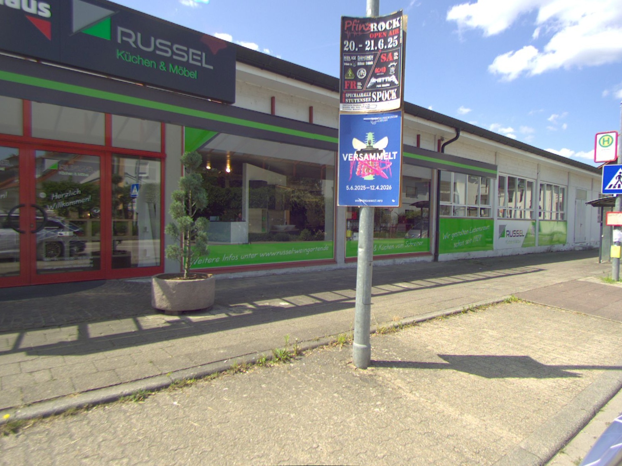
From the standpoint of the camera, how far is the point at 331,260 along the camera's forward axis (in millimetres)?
10158

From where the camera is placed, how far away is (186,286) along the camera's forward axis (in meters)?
5.12

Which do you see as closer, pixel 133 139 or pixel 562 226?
pixel 133 139

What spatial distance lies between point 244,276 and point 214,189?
5.21 meters

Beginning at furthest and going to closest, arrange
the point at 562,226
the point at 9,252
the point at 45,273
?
1. the point at 562,226
2. the point at 9,252
3. the point at 45,273

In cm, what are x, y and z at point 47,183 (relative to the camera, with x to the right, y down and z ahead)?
(-671, -122, 991)

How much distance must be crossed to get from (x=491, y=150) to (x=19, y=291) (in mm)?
15647

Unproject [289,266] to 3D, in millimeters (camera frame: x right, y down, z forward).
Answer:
(-515, 775, 9286)

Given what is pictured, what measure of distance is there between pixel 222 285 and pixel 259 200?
2.80 meters

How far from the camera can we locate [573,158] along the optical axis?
19.4 m

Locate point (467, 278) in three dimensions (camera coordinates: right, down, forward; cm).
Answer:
(372, 103, 912)

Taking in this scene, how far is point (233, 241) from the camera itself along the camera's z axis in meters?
8.84

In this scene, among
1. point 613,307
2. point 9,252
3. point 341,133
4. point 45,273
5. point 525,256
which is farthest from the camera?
point 525,256

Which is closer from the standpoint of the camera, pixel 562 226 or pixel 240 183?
pixel 240 183

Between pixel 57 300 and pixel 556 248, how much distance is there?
72.9 ft

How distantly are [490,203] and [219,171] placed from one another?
35.6ft

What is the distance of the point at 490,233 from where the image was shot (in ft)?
51.3

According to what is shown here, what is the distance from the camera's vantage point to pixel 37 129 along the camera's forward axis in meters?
6.11

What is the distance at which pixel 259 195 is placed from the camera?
953 cm

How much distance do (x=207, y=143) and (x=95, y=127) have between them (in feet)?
6.58

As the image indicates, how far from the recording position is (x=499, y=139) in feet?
47.4

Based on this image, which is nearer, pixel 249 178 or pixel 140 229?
pixel 140 229

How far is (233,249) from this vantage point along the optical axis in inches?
331
